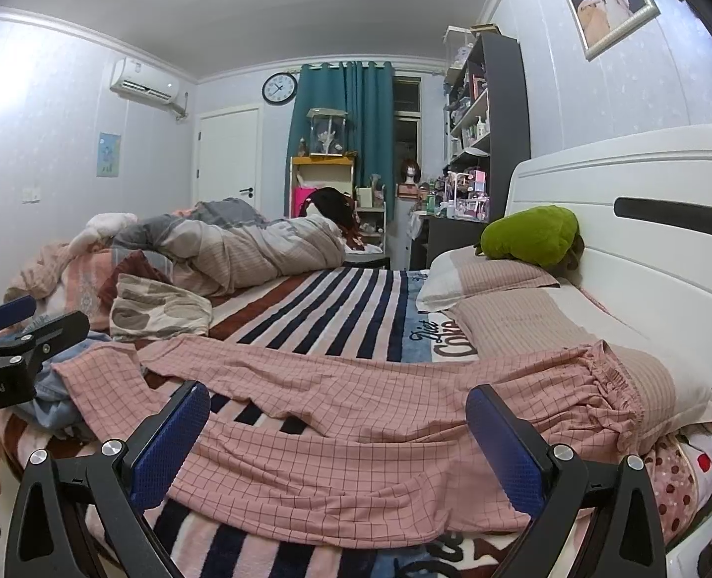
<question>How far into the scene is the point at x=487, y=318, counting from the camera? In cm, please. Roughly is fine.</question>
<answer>69 cm</answer>
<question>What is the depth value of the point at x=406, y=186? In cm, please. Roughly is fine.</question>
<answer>305 cm</answer>
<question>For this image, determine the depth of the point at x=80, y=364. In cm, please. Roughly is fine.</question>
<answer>29 cm</answer>
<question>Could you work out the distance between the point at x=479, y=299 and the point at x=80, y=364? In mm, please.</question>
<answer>901 mm</answer>
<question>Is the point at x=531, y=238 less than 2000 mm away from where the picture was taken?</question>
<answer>yes</answer>
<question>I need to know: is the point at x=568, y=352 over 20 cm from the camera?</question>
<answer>yes</answer>
